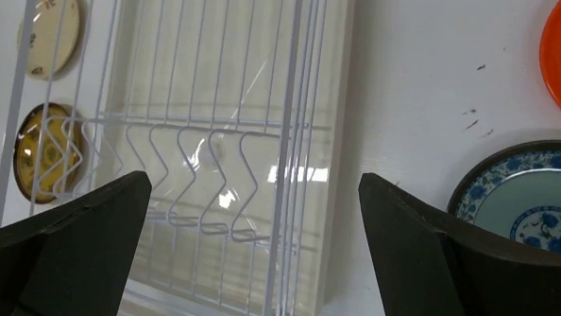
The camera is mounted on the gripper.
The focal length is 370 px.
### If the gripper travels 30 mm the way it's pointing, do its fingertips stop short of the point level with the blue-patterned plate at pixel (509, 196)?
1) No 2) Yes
2

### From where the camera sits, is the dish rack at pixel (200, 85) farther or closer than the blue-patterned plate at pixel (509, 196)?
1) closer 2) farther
2

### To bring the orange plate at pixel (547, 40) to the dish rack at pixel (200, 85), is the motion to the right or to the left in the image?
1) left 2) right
1

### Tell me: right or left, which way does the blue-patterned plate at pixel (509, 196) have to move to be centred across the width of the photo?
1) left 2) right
1

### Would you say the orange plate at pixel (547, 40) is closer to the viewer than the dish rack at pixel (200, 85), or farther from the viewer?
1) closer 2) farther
1

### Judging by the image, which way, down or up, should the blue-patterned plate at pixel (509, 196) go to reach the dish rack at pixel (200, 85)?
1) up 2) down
1

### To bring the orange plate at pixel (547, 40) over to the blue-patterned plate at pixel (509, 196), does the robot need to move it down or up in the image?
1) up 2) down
2

